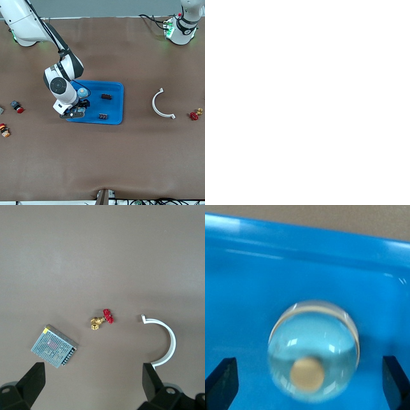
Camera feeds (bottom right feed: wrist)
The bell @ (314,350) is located 0.02 metres from the end effector's fingertips.
